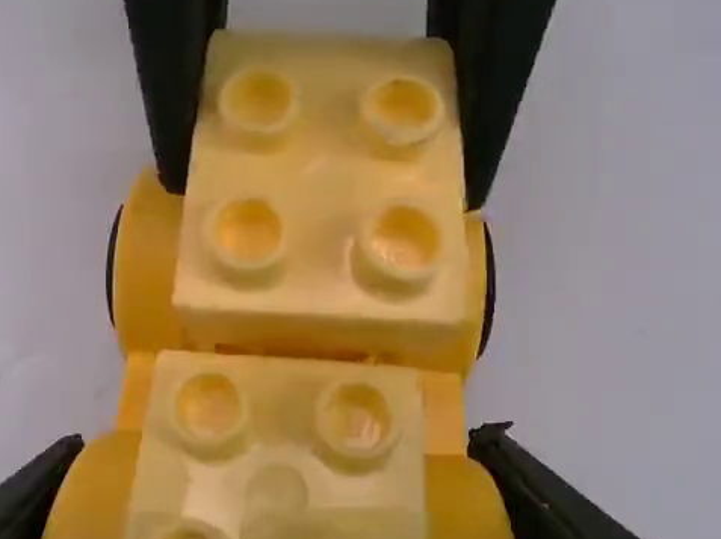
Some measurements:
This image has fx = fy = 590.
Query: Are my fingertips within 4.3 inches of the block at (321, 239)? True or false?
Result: true
